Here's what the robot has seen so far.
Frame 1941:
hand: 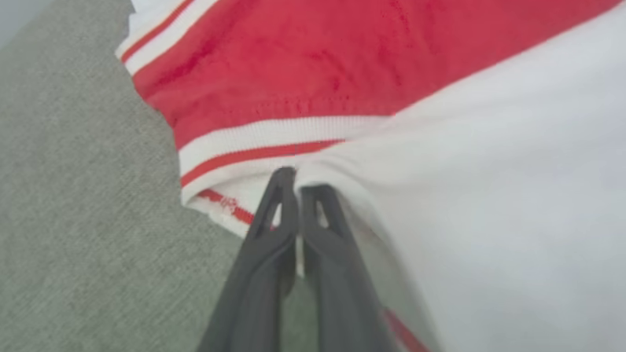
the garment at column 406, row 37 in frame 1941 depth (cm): 13.3
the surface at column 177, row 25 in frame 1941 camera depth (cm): 15.7
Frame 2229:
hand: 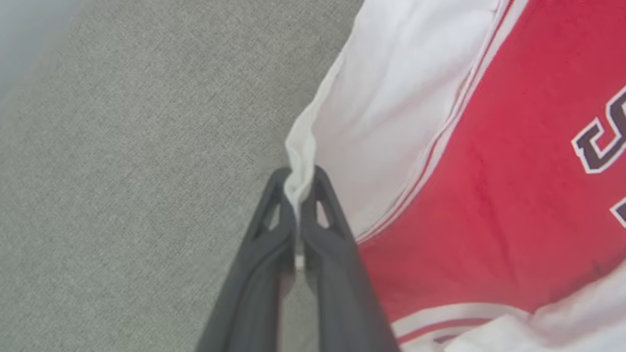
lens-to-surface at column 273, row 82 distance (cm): 24.0
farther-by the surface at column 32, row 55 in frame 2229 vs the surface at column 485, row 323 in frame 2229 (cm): 10.4
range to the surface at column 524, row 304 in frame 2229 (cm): 20.1
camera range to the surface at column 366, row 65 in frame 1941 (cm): 13.3
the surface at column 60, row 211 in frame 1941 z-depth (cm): 15.3
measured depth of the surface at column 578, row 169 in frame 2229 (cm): 20.0
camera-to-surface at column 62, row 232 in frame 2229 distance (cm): 26.1
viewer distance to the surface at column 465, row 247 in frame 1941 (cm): 10.4
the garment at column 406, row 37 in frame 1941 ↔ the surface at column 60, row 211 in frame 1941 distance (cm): 14.8
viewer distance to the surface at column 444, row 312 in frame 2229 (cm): 20.6
